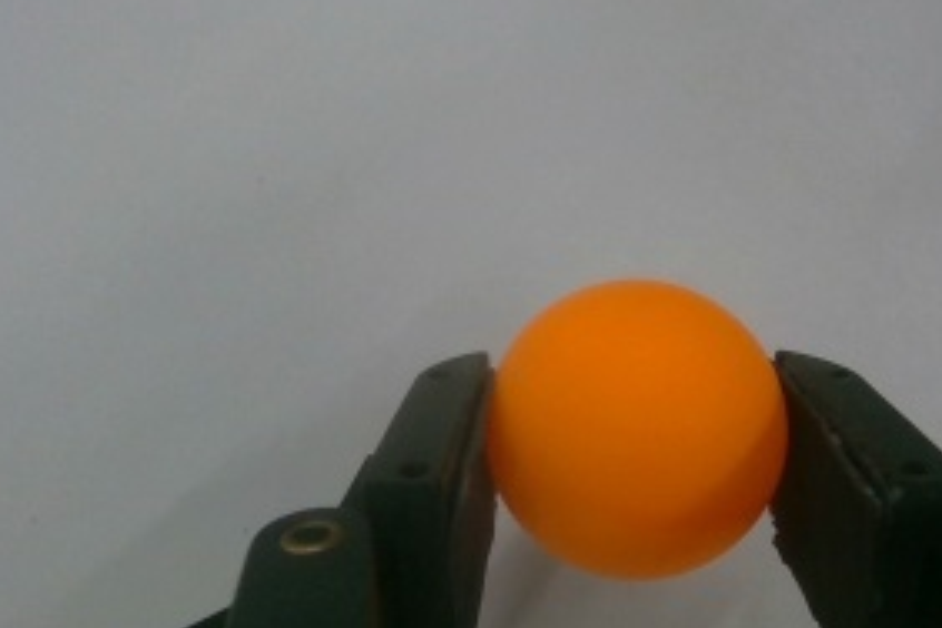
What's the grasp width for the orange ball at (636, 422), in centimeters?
3.4
